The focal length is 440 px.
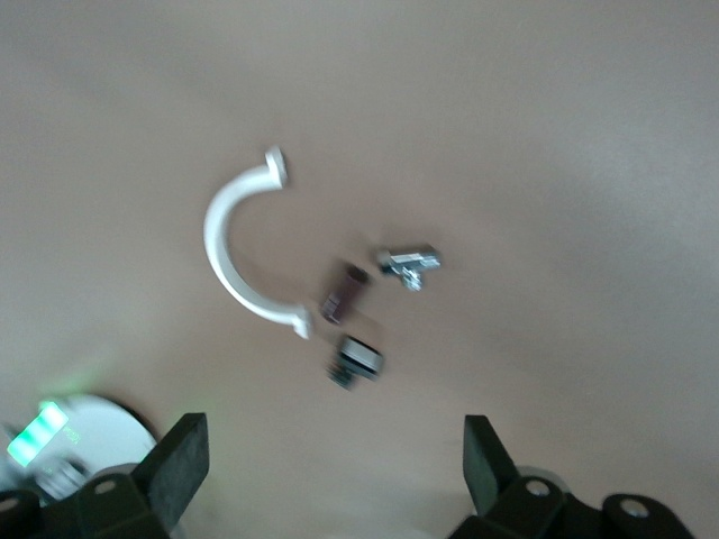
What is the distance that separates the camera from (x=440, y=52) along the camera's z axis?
1.182 ft

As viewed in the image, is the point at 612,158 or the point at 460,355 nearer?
the point at 612,158

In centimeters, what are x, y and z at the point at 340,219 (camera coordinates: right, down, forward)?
(-2.2, -5.5, 43.8)

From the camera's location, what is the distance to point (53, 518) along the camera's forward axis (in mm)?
100

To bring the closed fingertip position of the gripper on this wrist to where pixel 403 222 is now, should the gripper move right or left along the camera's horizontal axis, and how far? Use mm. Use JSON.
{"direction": "right", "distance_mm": 51}

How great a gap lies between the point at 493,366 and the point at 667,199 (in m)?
0.24

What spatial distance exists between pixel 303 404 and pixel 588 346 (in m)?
0.34

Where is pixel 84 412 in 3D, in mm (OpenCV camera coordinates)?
(-384, 191, 596)

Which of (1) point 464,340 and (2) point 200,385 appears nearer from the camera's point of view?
(1) point 464,340

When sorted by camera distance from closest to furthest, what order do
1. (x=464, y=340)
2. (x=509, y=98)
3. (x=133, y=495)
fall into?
(x=133, y=495) < (x=509, y=98) < (x=464, y=340)

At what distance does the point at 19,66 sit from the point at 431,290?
455mm

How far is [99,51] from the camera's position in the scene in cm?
39.5

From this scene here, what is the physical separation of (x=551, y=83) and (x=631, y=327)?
26.3 centimetres

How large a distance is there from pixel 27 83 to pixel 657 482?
83.1 cm

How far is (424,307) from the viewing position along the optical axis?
47.1 centimetres

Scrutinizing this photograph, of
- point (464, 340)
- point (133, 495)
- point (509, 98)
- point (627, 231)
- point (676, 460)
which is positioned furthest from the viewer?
point (676, 460)

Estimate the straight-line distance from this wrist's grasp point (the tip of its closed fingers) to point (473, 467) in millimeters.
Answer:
52

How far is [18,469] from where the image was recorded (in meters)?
0.54

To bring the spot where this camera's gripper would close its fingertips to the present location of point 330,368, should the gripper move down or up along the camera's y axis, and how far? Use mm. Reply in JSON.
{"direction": "down", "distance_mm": 51}

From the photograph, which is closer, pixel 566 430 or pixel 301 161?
pixel 301 161

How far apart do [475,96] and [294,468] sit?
0.53 metres

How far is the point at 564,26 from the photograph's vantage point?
1.119ft

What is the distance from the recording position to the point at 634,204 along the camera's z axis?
394 millimetres

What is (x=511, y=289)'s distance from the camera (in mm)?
448

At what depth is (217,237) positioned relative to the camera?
45.3 centimetres

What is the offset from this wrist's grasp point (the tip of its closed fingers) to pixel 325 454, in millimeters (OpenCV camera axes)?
(-41, 184, 430)

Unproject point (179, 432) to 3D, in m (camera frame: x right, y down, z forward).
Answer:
(-0.056, 0.049, 0.133)
